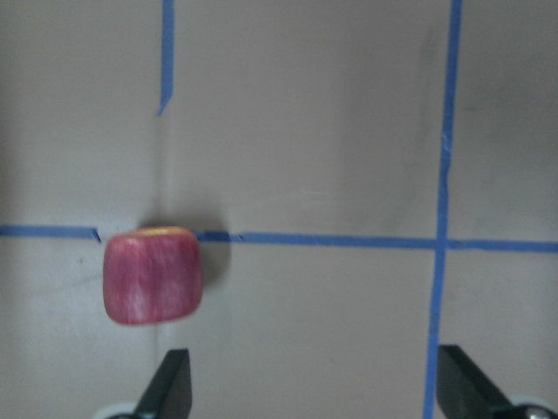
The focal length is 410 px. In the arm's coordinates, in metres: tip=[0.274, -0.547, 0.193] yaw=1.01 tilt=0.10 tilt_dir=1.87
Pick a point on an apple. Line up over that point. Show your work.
Apple: pixel (152, 268)
Going straight down, the gripper lands at: (280, 267)
Error right in the image ≈ -0.097 m
Error up in the image ≈ 0.013 m
Image right, in the arm's axes = (cos(yaw), sin(yaw)) = (cos(1.01), sin(1.01)) = (0.532, 0.847)
Image up, in the arm's axes = (-sin(yaw), cos(yaw)) = (-0.847, 0.532)
Move = error right × image right + error up × image up = -0.097 × (0.532, 0.847) + 0.013 × (-0.847, 0.532) = (-0.063, -0.075) m
New position = tip + move = (0.274, -0.547) + (-0.063, -0.075) = (0.211, -0.622) m
Length of the move = √((-0.063)² + (-0.075)²) = 0.098 m
Already lined up (within 0.02 m)? 0.098 ≥ 0.02, so no
